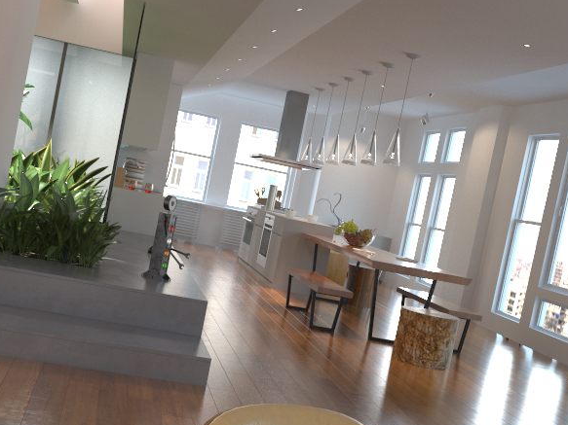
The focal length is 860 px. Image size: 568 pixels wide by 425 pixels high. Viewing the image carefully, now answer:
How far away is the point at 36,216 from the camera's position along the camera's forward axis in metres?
5.76

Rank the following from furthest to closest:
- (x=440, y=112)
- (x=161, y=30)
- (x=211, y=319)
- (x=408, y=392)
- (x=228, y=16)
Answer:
(x=440, y=112), (x=161, y=30), (x=211, y=319), (x=228, y=16), (x=408, y=392)

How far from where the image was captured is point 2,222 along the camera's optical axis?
215 inches

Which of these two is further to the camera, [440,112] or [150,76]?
[440,112]

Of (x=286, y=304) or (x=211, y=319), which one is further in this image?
(x=286, y=304)

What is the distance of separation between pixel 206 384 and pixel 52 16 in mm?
6266

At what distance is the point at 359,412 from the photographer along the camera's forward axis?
467cm

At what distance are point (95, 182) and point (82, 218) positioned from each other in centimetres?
436

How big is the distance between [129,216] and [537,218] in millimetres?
4564

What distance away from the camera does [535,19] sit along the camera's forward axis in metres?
5.68

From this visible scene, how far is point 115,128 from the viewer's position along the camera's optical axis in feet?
32.4

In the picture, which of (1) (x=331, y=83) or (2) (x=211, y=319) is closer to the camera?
(2) (x=211, y=319)

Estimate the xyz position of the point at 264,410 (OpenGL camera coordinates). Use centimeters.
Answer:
(-3, -33, -140)

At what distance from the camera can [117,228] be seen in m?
6.17

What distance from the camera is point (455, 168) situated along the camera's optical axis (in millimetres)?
12147

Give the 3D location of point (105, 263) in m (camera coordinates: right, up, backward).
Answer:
(-1.25, -0.36, -6.05)

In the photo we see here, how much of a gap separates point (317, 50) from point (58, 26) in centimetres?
308

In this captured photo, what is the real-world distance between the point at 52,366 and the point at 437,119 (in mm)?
9790

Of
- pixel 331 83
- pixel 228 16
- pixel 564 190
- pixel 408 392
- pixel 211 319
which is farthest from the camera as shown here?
pixel 331 83

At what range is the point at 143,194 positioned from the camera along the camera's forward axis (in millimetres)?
9329

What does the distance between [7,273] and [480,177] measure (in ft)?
24.0

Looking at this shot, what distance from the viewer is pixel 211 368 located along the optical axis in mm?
5060

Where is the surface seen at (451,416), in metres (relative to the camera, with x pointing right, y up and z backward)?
(0.98, -1.20, -5.03)
